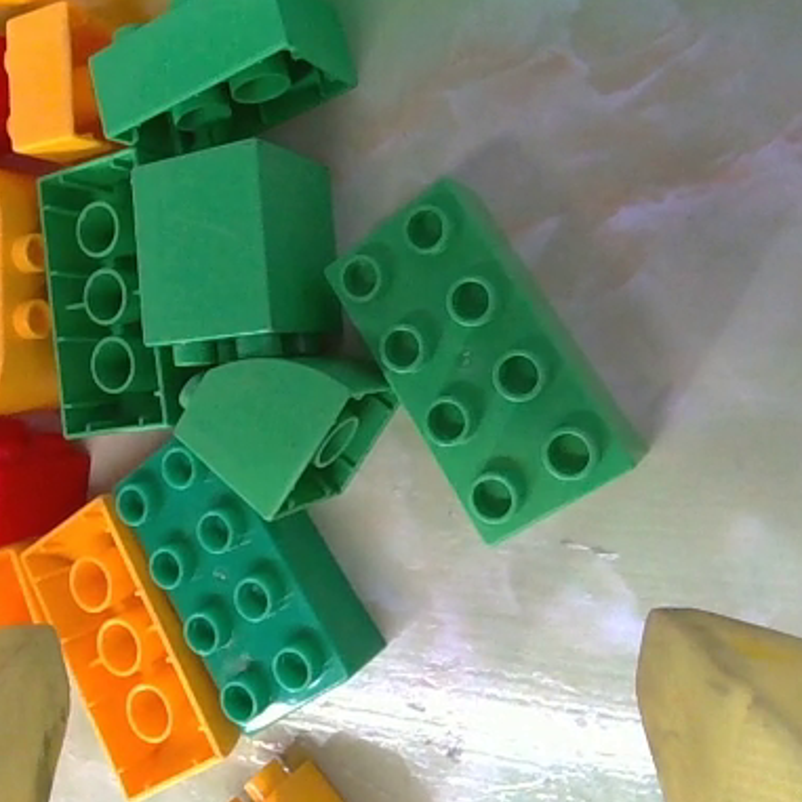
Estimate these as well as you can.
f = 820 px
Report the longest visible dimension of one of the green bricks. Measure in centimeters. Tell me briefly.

Roughly 6.2 centimeters at its longest.

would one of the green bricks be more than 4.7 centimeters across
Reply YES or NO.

NO

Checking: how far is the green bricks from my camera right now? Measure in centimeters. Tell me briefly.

15.2 centimeters.

